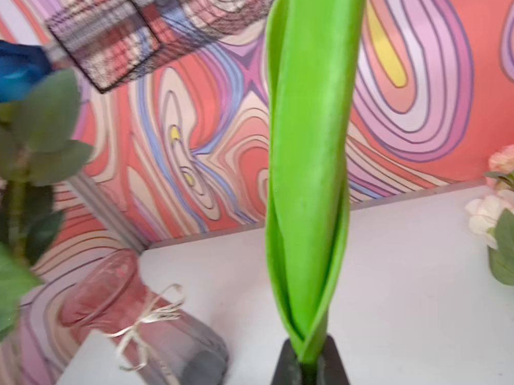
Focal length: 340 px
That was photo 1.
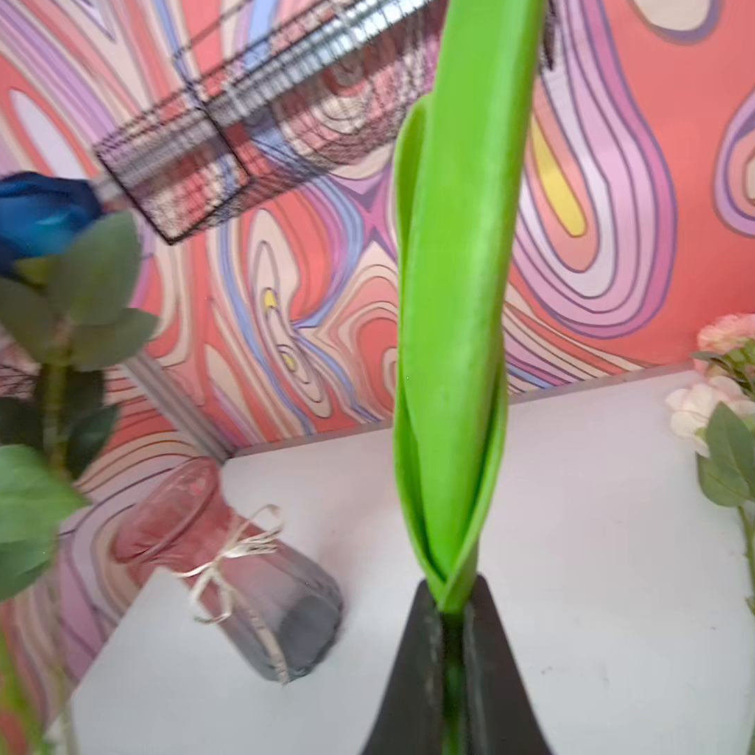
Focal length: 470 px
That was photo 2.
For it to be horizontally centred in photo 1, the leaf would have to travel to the right.
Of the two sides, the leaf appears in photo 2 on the left.
